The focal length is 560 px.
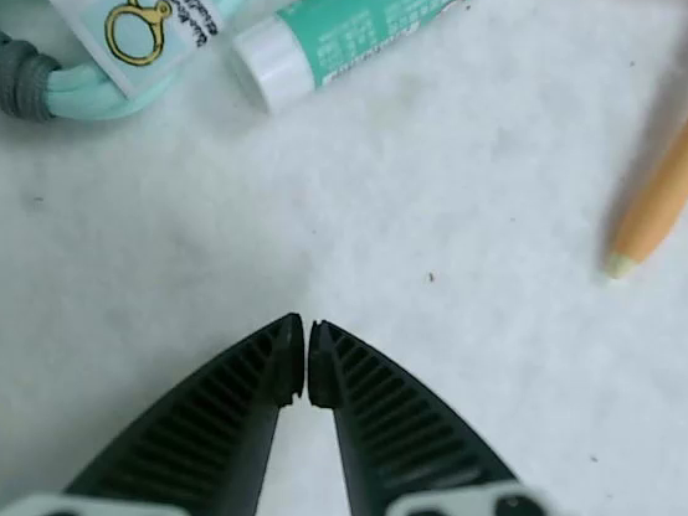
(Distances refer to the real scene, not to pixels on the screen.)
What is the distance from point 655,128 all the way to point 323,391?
0.490 ft

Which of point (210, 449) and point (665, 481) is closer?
point (210, 449)

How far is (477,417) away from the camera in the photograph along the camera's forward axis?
180 mm

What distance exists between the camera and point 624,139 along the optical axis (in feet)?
0.627

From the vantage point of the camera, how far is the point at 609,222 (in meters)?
0.190

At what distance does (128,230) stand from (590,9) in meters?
0.168

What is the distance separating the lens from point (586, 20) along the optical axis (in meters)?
0.193

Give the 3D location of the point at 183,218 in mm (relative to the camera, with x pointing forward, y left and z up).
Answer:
(171, 49, 12)

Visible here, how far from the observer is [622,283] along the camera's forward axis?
0.189 meters

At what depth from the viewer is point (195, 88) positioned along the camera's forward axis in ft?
0.569

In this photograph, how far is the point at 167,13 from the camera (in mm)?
147

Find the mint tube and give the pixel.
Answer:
(358, 20)

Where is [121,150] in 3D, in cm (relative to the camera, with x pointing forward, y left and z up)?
(16.9, 6.7, 3.3)

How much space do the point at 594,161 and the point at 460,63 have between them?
0.055 metres

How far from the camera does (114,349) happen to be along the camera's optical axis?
0.542 feet

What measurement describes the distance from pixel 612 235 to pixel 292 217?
0.347 ft

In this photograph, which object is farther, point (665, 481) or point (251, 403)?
point (665, 481)
